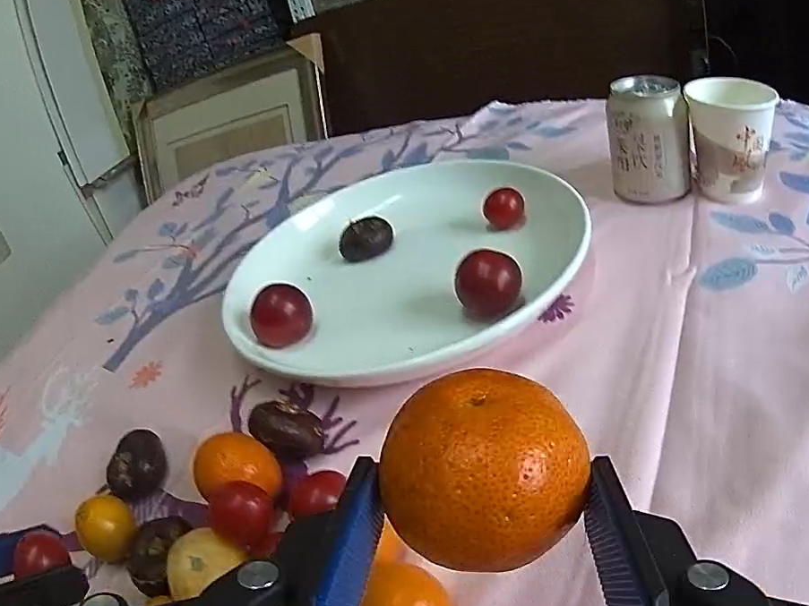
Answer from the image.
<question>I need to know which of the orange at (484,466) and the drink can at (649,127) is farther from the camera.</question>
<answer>the drink can</answer>
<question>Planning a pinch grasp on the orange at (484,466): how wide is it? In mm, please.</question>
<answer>43 mm</answer>
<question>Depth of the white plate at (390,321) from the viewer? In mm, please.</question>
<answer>343 mm</answer>
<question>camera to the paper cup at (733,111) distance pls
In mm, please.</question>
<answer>328 mm</answer>
